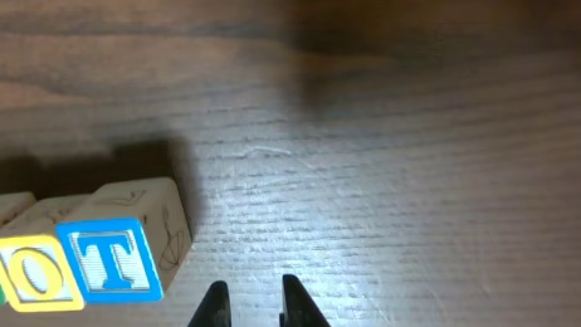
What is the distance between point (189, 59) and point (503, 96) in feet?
0.31

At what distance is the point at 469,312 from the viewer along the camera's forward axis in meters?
0.15

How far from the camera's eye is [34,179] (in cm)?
14.9

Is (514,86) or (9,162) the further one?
(9,162)

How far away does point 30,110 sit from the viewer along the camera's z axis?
0.14 metres

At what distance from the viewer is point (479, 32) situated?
0.12m

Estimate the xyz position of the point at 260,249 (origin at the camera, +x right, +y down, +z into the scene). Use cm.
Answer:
(-1.1, 3.2, 15.1)

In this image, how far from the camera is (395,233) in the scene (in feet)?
0.47

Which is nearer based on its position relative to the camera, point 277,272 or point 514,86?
point 514,86

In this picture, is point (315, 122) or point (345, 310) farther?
point (345, 310)

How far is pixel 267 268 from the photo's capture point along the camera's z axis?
153mm

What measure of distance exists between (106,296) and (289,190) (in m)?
0.07

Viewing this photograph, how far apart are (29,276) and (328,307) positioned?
4.21 inches

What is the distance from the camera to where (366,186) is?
0.452ft

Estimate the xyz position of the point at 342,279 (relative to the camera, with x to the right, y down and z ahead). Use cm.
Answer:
(1.9, 4.2, 15.2)

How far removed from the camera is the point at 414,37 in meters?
0.12

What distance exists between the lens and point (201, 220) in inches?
5.84

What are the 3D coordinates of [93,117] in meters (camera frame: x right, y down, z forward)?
(-0.070, -0.016, 0.137)

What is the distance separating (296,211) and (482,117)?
64mm

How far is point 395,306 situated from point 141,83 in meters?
0.12

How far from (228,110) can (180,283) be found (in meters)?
0.07
